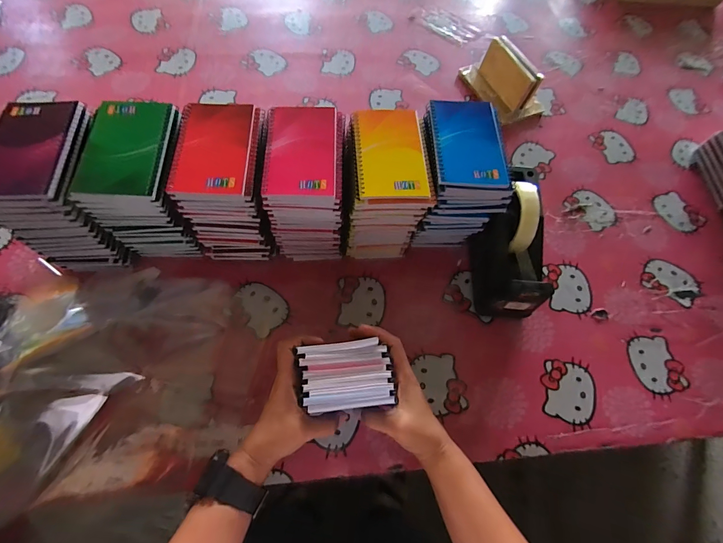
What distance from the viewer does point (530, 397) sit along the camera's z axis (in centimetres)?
46.7

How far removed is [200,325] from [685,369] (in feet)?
2.257

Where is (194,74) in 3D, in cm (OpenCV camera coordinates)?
(-32.6, -38.2, 64.2)

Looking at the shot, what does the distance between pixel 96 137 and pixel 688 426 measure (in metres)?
0.812

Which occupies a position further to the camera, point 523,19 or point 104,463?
point 523,19

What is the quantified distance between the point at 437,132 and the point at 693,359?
49.6 centimetres

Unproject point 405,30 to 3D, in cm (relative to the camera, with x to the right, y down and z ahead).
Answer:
(9.6, -53.5, 74.9)

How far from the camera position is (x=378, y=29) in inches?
29.35

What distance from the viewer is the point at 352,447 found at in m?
0.423

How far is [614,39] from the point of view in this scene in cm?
81.5

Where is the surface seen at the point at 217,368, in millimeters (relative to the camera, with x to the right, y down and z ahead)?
(-191, 127, 442)

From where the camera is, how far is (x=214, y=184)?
0.363 metres

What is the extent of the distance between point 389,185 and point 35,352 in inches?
18.09

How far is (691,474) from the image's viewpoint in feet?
3.971

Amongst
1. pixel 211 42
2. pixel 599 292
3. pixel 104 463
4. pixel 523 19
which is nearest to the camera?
pixel 104 463

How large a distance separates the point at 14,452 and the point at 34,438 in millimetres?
21

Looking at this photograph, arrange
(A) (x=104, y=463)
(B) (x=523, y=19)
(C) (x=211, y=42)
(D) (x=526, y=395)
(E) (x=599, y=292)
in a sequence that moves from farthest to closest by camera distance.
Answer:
(B) (x=523, y=19) → (C) (x=211, y=42) → (E) (x=599, y=292) → (D) (x=526, y=395) → (A) (x=104, y=463)

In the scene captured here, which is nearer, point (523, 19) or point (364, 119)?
point (364, 119)

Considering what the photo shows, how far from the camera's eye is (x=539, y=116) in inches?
26.51

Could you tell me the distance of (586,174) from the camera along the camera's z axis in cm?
63.1

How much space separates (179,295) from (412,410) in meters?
0.356

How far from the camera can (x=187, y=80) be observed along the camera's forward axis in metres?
0.633

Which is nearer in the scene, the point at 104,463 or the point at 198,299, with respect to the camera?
the point at 104,463
